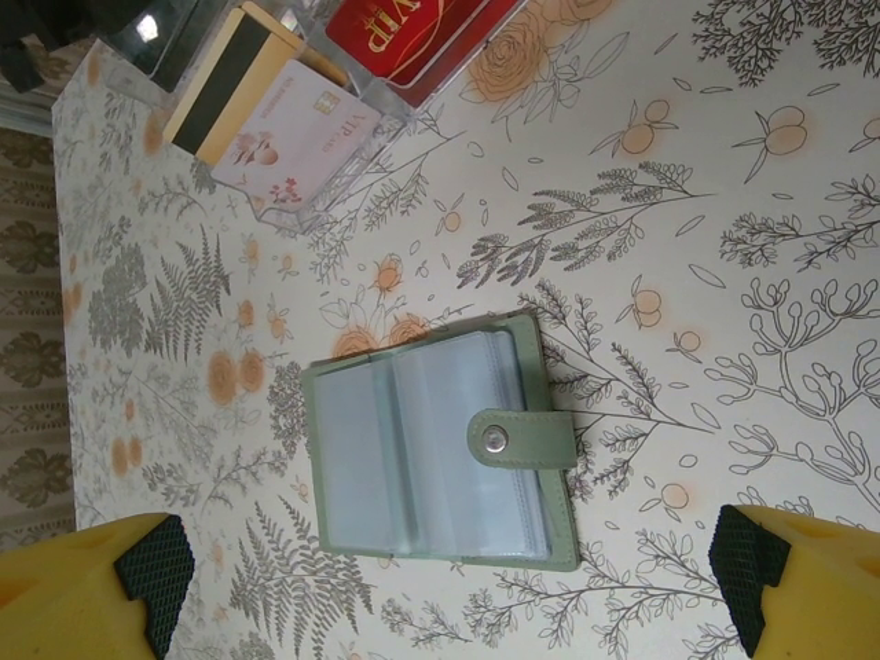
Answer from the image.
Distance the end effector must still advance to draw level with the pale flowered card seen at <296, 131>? approximately 21.1 cm
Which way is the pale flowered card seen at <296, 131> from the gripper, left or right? left
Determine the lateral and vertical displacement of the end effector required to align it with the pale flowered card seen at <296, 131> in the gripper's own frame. left 7.2 cm; up 4.9 cm
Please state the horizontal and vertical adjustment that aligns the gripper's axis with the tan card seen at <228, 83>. left 10.1 cm; up 7.1 cm
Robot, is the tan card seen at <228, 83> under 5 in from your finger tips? no
